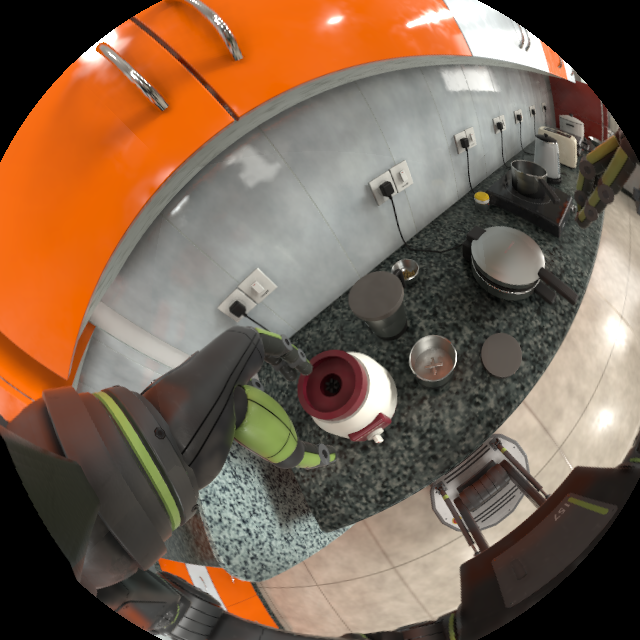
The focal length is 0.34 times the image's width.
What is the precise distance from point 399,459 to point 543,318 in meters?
0.513

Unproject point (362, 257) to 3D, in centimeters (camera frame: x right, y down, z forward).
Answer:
(13.9, -20.4, 67.2)

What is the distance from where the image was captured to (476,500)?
1.578 ft

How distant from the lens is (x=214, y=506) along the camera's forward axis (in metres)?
0.341

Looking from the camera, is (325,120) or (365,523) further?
(365,523)

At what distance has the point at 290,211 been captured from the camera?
486 millimetres

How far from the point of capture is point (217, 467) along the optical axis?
0.063 meters

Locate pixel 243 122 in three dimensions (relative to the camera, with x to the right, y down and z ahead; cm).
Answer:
(-10.0, -25.8, 18.4)

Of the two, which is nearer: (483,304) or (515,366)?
(515,366)

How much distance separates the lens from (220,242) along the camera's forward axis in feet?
1.503

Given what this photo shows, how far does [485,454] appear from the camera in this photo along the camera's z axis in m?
0.641

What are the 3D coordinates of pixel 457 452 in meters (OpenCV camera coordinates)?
(0.296, 0.285, 0.334)

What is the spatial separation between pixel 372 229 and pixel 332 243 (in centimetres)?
14.4

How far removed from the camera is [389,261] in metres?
0.702

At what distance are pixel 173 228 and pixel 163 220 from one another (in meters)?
0.033

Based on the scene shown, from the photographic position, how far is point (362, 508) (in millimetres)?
360

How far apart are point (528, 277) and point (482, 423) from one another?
0.356m

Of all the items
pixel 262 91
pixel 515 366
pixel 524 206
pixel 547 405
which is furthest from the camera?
pixel 547 405

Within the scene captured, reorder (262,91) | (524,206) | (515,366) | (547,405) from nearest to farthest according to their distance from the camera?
(262,91) → (515,366) → (524,206) → (547,405)

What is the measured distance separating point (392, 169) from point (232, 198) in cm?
45.1

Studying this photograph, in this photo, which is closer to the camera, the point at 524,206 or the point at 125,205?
the point at 125,205

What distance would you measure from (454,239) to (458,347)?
395mm

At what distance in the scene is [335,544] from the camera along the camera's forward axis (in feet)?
2.794
